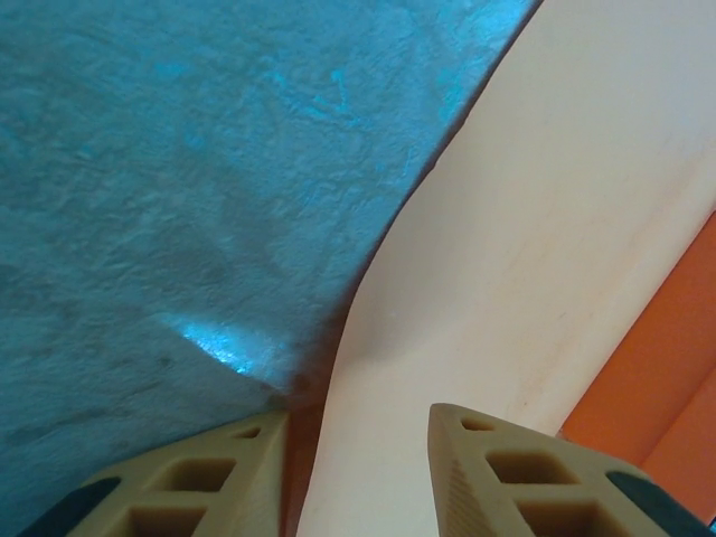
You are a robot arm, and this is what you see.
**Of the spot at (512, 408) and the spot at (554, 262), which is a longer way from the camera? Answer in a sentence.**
I think the spot at (512, 408).

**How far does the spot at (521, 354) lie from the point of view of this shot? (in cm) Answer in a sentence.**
I'd estimate 15.4 cm.

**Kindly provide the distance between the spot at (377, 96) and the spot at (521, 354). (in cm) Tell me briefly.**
Close to 11.7 cm.

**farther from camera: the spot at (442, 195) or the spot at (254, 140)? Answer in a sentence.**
The spot at (442, 195) is the more distant one.

